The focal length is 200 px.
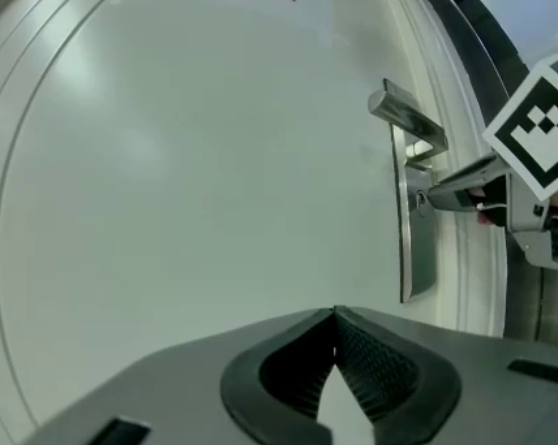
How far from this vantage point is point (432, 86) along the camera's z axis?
0.231m

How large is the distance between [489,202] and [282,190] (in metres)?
0.195

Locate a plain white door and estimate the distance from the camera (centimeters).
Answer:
(171,167), 15.5 centimeters

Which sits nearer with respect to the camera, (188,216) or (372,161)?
(188,216)

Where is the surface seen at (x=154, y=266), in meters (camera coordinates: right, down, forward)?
(-0.096, 0.033, 0.145)

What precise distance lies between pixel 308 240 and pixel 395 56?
1.261 ft

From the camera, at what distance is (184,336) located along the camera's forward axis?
0.144 meters

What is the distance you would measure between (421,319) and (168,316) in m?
0.287

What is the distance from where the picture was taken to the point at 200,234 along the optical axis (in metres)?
0.157

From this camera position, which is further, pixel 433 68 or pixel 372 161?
pixel 433 68

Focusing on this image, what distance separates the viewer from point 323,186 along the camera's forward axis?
18.9 cm

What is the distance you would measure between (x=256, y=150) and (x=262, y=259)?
97 mm

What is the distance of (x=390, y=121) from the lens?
0.152 m

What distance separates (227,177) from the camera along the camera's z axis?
166mm

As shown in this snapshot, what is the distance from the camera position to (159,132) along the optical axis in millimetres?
154

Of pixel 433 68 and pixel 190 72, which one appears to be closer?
pixel 190 72

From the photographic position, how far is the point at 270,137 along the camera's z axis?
17.9 centimetres

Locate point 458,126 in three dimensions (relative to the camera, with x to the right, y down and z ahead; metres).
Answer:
(0.296, -0.167, 0.223)
